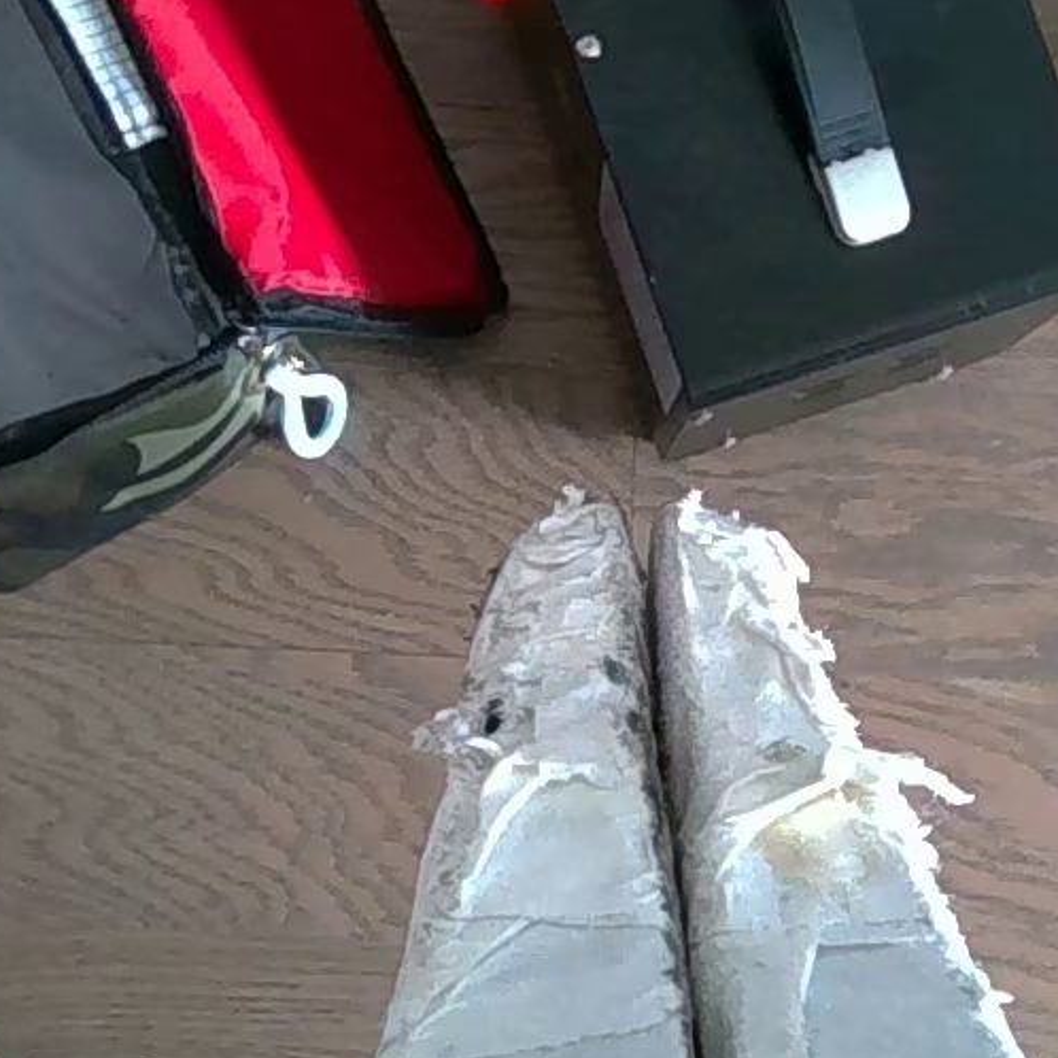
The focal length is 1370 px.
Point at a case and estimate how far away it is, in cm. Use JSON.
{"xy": [857, 287], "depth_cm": 47.7}
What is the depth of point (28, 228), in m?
0.623
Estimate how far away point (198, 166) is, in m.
0.480
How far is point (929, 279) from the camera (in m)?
0.477
